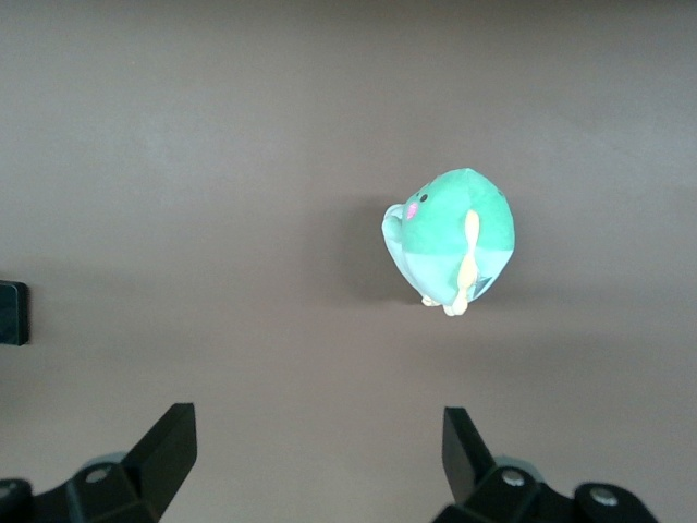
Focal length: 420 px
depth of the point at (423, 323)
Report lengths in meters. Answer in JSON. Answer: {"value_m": 0.551}
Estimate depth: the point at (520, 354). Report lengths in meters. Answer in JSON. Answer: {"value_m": 0.553}
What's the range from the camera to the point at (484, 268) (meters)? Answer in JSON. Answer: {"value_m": 0.365}
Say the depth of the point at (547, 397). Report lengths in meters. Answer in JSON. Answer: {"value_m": 0.560}
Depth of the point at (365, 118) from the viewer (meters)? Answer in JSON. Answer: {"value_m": 0.518}
